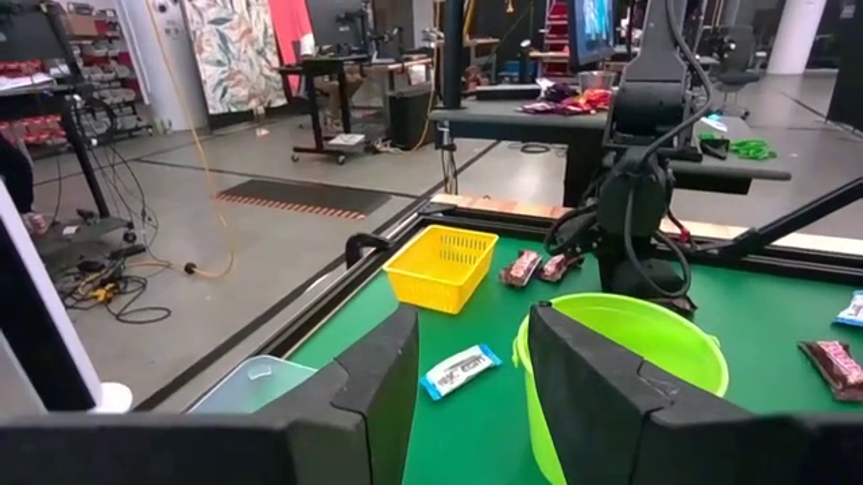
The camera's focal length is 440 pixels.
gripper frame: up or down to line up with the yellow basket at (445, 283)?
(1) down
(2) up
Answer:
1
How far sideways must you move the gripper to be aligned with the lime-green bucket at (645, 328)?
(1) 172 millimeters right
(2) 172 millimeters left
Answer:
1
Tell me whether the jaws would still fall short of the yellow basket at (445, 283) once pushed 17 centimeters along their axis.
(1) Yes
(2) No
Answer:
1
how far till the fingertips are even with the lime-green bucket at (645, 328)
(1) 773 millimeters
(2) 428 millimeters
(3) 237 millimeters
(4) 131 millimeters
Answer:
3
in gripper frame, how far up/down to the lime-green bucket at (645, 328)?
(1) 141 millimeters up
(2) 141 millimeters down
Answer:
2
